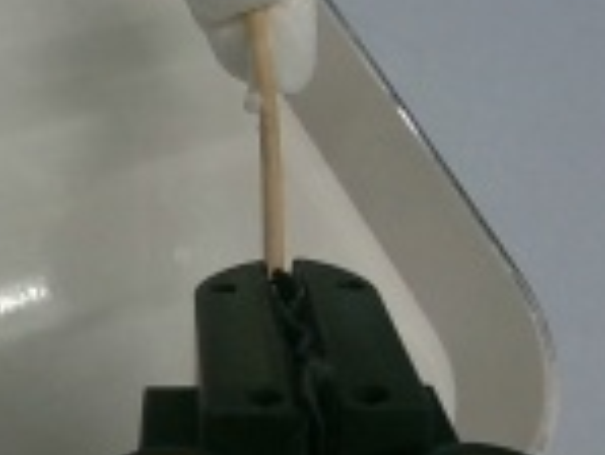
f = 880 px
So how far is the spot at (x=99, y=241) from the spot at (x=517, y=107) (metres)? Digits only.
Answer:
0.111
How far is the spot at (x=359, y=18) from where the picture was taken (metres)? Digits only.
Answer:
0.208
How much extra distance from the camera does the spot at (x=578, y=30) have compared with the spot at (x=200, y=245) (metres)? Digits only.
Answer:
0.085
